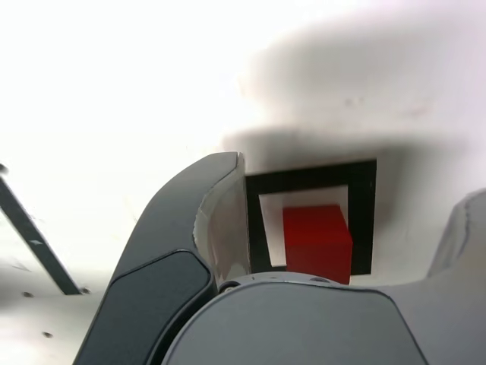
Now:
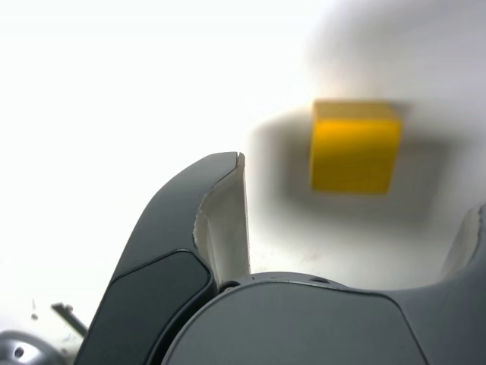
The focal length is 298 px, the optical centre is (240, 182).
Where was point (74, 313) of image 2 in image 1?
[5, 178]
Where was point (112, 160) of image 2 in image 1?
out of view
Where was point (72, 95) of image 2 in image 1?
out of view
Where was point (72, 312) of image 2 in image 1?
[3, 175]
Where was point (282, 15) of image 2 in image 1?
out of view
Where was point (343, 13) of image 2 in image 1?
out of view
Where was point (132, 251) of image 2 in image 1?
on the gripper
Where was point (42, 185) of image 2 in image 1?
out of view
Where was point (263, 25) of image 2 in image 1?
out of view
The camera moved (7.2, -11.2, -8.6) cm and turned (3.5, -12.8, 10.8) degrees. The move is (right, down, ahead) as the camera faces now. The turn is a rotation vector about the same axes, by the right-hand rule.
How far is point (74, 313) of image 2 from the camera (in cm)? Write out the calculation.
Same point in image 1: (5, 178)
Lens distortion: small
With the camera's turn undone = (5, 178) rotated by (-3.5, 12.8, -10.8) degrees = (101, 228)
Parallax in y = 228 - 313 = -85 px
Pixels from centre = 228 - 182 = 46 px
Depth = (focal length * move down - pixels from centre * move ahead) / parallax = (298 * (-11.2) - 46 * (-8.6)) / (-85) = (-3337.6 - (-395.6)) / (-85) = -2942 / (-85) = 34.6 cm
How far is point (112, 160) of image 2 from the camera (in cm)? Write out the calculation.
Same point in image 1: out of view, so can't triangulate
Depth by eye ≈ 22.5 cm
